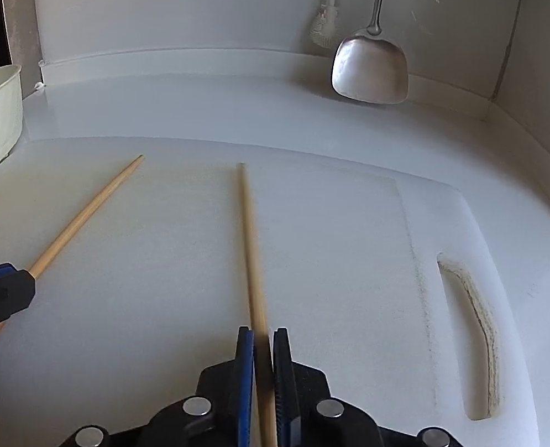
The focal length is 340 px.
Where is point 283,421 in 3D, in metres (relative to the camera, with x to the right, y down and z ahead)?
(0.002, 0.046, 0.070)

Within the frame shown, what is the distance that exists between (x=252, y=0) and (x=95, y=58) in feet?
0.84

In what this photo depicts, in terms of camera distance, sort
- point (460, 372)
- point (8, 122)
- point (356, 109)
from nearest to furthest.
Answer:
point (460, 372) < point (8, 122) < point (356, 109)

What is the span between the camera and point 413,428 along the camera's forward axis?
4.04 inches

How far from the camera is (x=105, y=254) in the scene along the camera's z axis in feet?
0.51

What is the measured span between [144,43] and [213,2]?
0.396ft

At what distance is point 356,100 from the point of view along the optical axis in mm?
400

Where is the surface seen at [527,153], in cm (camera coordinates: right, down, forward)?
(32.2, -10.1, 34.2)

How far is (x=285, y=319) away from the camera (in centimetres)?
13.7

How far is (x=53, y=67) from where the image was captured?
0.44m

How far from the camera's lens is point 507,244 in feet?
0.70

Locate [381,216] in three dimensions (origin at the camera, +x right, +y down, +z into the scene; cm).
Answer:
(6.4, -0.5, 19.9)

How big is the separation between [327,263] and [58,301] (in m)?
0.13

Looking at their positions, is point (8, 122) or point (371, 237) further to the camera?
point (8, 122)

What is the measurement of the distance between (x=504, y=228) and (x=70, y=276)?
0.30m

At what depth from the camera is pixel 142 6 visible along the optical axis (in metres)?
0.40

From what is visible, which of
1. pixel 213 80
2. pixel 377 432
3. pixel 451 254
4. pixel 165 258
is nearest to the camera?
pixel 377 432

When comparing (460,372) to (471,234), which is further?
(471,234)

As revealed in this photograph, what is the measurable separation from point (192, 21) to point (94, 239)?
391mm

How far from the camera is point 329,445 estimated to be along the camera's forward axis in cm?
6.4

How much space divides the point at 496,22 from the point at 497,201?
1.064ft

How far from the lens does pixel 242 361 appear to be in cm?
9.5
